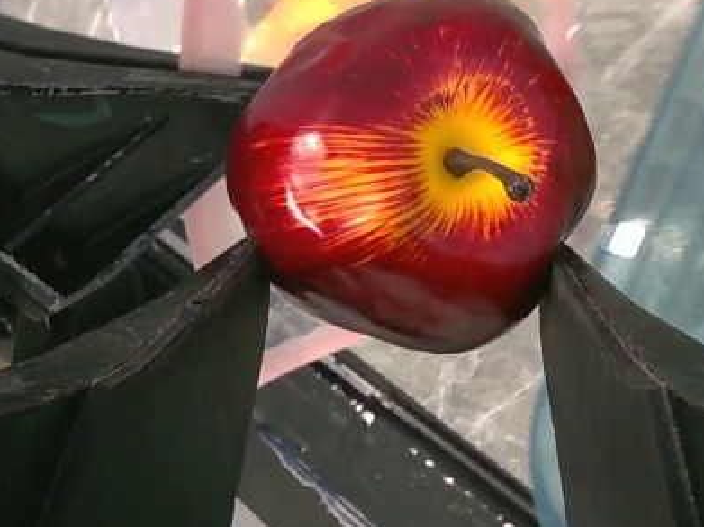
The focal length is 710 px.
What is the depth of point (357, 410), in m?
0.404
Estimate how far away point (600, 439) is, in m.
0.089
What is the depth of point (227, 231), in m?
0.205
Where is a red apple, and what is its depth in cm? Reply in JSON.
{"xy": [411, 157], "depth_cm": 12.1}
